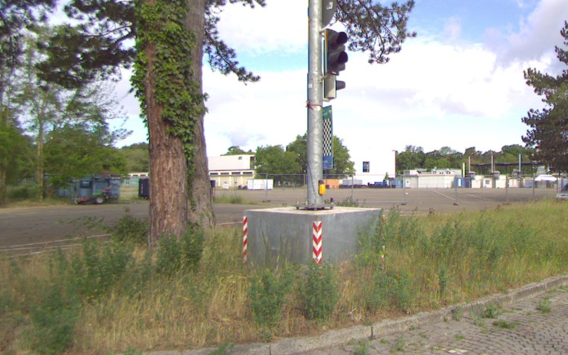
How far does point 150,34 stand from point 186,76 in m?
0.86

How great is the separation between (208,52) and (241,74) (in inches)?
52.9

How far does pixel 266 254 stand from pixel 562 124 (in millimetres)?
37528

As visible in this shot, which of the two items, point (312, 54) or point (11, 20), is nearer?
point (312, 54)

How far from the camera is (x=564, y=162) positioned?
3698 centimetres

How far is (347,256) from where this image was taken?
265 inches

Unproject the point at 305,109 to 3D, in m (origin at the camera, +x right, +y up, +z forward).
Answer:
(0.31, 0.91, 7.25)

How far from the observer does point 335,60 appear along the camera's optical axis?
7.12 metres

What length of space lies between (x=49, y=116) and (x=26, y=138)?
7.15 feet

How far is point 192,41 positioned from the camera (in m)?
11.0

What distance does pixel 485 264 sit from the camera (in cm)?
720

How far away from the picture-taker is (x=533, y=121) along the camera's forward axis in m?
38.9

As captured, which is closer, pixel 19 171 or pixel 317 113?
pixel 317 113

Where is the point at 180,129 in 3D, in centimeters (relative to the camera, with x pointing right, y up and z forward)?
(-171, 78, 916)

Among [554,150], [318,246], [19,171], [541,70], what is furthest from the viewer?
[541,70]

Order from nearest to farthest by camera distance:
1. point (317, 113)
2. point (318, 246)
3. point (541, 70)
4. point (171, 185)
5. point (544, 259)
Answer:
point (318, 246) → point (317, 113) → point (544, 259) → point (171, 185) → point (541, 70)

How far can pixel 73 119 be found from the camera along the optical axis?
2962 cm

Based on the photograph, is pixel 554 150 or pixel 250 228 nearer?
pixel 250 228

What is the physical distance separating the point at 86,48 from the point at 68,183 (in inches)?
904

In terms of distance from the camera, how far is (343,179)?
35.8 m

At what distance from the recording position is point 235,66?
16.4m

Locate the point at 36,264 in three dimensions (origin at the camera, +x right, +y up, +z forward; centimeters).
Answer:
(-321, -110, 746)

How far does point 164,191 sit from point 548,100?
35.4 m
